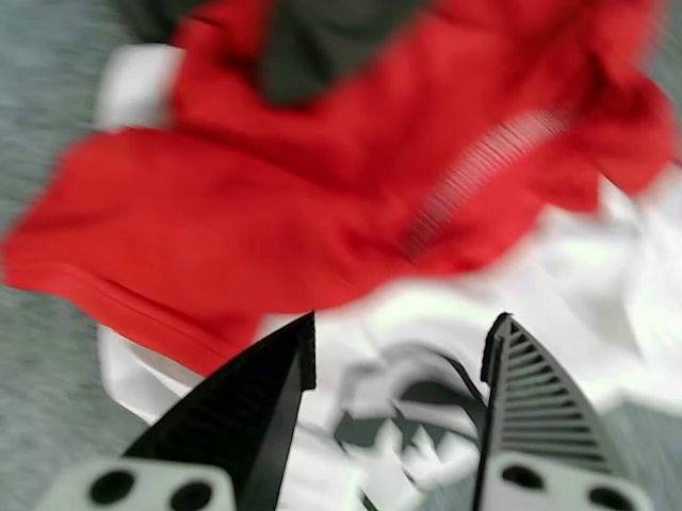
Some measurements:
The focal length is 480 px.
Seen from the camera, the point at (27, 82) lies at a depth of 24.1 cm.
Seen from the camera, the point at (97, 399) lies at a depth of 23.1 cm.
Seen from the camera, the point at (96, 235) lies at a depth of 20.3 cm.
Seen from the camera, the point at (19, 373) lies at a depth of 23.0 cm.
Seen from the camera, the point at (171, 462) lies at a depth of 7.9 cm.
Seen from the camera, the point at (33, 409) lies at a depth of 22.9 cm.
